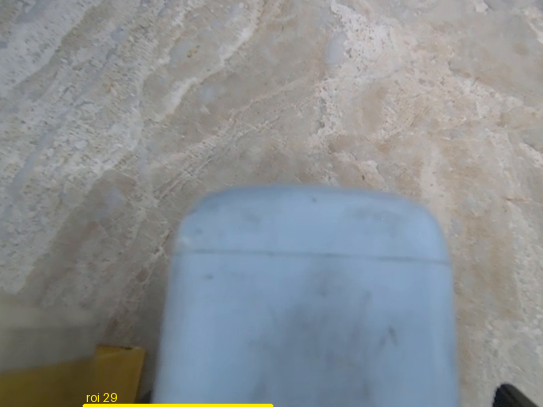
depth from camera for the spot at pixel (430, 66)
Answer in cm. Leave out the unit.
15.9
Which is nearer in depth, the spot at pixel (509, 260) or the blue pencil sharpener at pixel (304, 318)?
blue pencil sharpener at pixel (304, 318)
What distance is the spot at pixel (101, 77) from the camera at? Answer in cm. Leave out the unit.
17.2
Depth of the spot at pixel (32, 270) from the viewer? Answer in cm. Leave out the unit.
14.7
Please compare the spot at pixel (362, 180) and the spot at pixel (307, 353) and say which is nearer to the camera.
spot at pixel (307, 353)
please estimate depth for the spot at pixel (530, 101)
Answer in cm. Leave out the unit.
14.9
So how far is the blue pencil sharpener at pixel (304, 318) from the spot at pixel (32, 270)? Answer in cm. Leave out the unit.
13.2
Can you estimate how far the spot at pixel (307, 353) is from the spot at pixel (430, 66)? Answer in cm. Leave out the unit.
15.8
